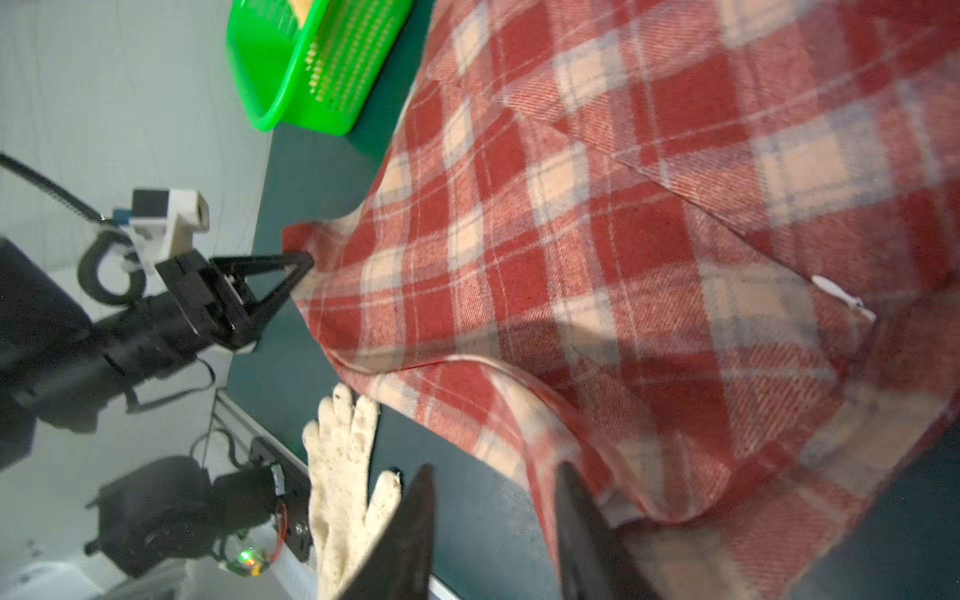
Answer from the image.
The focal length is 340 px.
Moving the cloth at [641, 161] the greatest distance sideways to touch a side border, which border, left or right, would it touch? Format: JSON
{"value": "left"}
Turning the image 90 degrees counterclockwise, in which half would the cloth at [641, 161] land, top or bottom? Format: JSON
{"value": "top"}
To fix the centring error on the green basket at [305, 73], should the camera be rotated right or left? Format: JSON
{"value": "left"}
